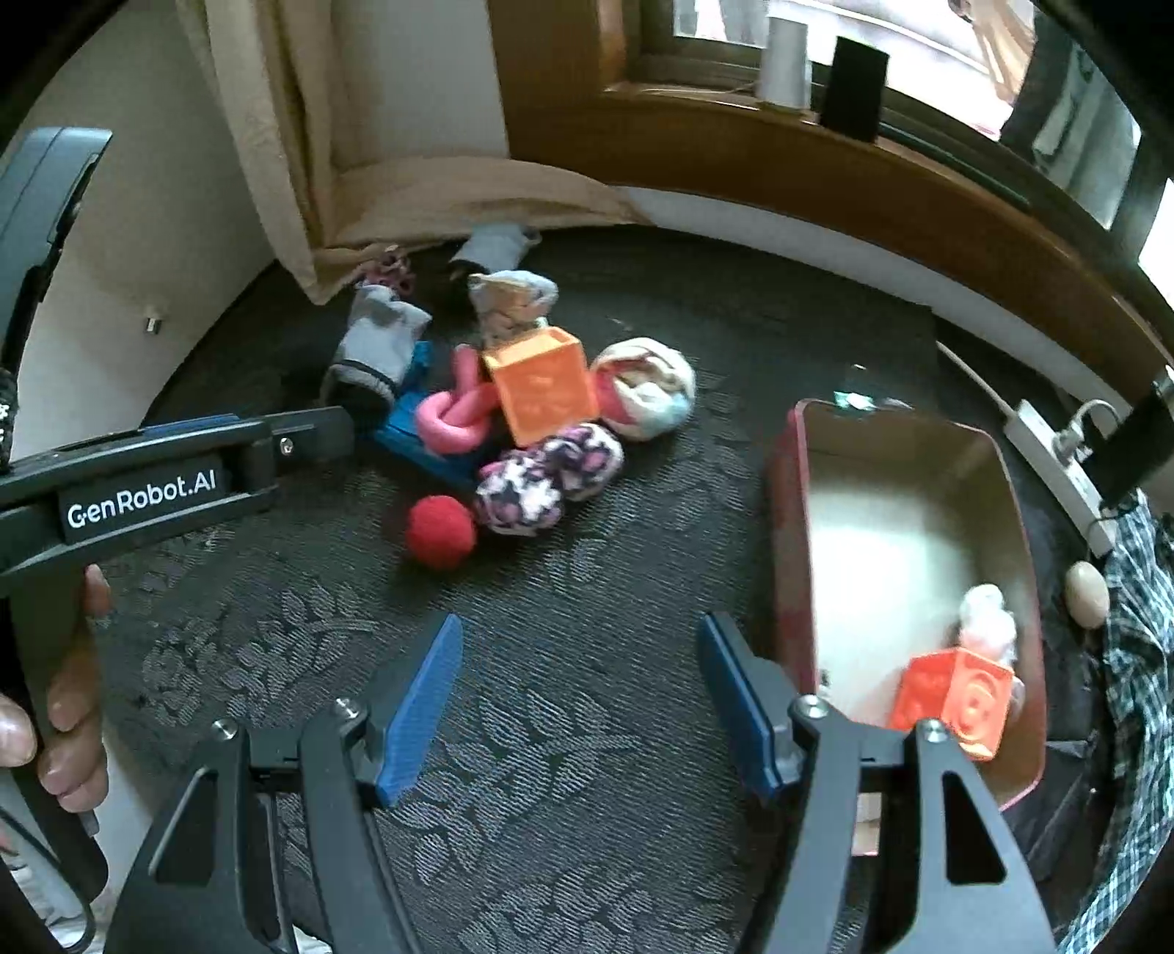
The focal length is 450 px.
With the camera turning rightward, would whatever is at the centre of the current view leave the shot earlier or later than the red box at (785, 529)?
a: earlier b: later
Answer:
a
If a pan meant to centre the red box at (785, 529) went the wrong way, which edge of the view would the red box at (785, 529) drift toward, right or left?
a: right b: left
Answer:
a
